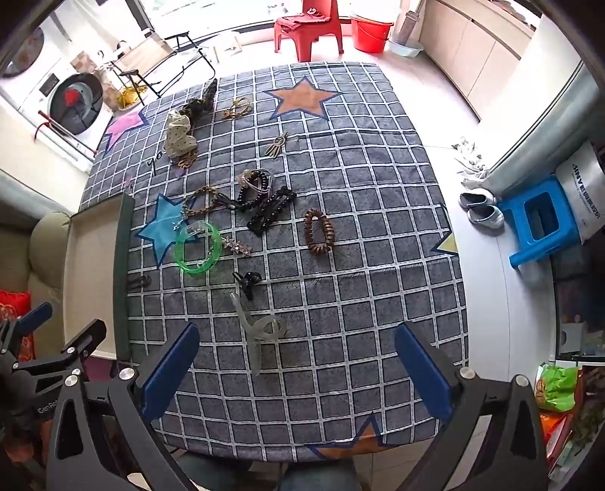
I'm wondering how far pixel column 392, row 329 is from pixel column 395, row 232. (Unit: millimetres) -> 133 millimetres
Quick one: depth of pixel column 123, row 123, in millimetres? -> 436 millimetres
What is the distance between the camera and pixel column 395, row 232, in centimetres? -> 30.5 centimetres
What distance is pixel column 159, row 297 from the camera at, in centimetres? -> 31.2 centimetres
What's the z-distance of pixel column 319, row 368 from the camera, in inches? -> 10.8 inches
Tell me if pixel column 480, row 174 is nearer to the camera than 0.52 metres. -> nope
